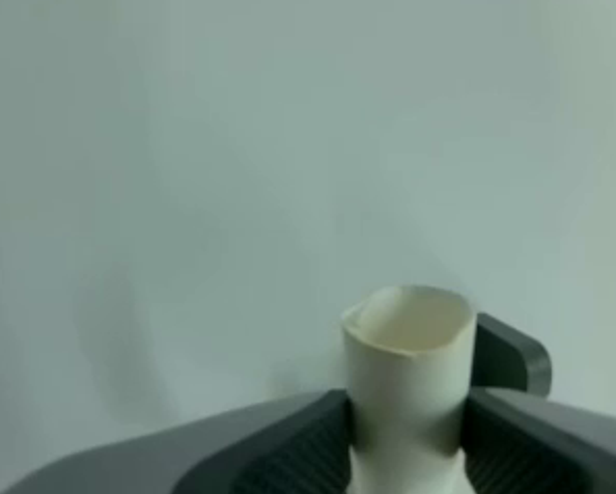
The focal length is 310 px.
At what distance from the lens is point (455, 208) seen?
221 mm

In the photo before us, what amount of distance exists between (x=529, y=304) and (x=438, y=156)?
149mm

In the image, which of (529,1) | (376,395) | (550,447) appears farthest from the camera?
(529,1)

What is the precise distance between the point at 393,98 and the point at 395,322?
0.620 feet

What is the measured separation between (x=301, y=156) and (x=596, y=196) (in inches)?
10.53

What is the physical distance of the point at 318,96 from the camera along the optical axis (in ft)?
0.741

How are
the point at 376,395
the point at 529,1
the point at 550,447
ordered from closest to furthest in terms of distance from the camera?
the point at 550,447
the point at 376,395
the point at 529,1

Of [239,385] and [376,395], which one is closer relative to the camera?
[376,395]

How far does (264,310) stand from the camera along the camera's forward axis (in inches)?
9.38

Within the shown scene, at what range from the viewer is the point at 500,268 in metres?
0.220

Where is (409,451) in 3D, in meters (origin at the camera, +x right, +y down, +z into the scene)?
(0.031, 0.072, 0.094)

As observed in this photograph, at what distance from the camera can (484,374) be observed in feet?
0.644

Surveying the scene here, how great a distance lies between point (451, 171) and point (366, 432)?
19.5 cm

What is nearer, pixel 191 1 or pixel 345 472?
pixel 345 472

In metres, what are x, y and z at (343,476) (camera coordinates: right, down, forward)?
(0.009, 0.086, 0.103)

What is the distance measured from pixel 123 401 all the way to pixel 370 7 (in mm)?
387

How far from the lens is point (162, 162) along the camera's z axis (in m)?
0.239

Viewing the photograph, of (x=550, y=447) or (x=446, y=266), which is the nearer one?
(x=550, y=447)

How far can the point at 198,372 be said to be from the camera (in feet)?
0.803

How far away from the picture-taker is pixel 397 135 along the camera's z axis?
0.222m

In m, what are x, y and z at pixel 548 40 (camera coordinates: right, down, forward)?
(0.215, -0.201, 0.203)

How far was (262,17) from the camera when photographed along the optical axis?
0.735 feet

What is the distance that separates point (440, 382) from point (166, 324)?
218 millimetres
